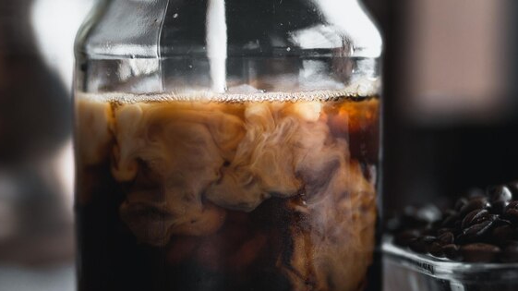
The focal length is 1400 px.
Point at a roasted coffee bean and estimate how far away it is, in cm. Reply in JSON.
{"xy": [479, 252], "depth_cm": 40.6}
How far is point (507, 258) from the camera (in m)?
0.40
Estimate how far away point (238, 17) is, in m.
0.42
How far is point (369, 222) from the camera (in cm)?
44.3
